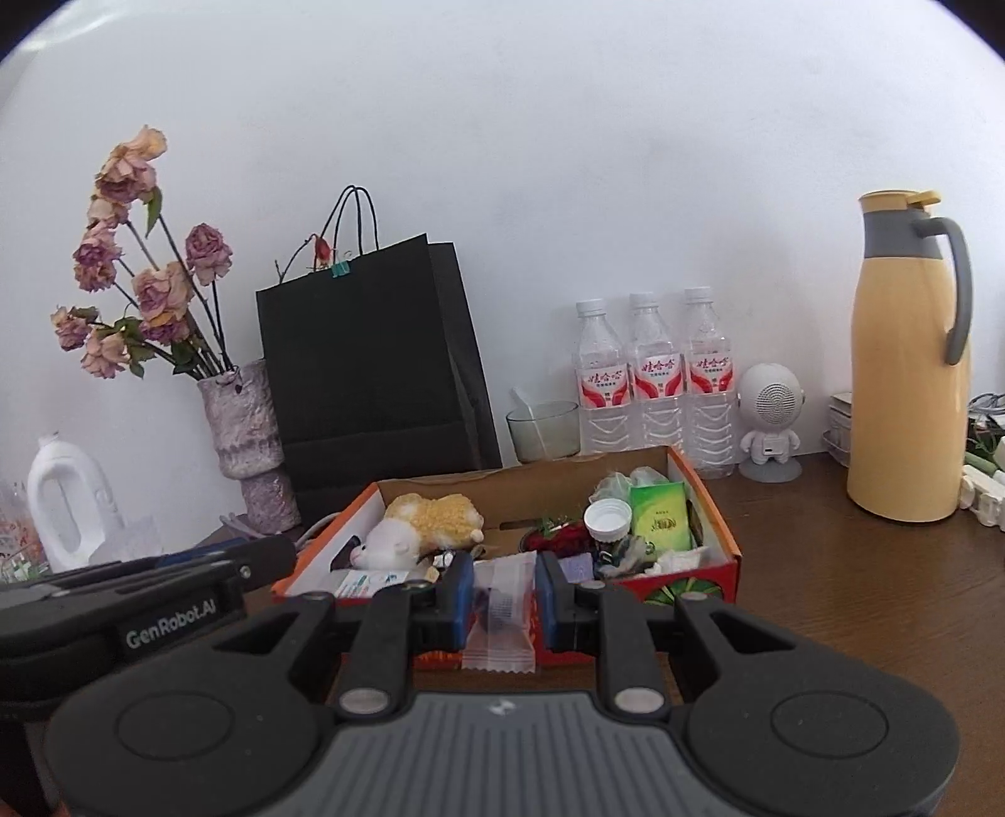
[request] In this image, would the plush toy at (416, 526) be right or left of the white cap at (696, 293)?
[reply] left
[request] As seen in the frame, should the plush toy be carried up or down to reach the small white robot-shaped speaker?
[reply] up
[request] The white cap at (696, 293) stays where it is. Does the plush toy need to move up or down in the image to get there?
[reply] up
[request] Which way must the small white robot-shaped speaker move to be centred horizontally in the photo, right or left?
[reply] left
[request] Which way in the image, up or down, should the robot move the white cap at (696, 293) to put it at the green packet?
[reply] down
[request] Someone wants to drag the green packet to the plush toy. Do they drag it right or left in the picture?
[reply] left
